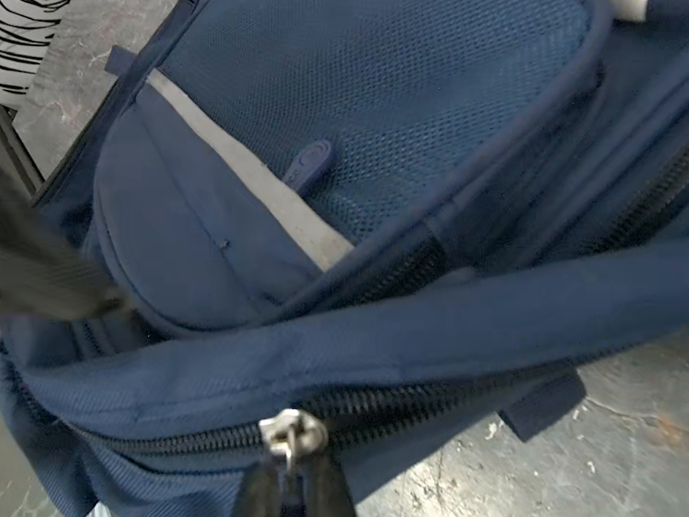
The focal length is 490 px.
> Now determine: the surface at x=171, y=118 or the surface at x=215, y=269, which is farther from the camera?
The surface at x=171, y=118
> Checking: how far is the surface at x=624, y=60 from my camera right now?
139 millimeters
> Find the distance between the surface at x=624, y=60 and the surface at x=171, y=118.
173 millimeters
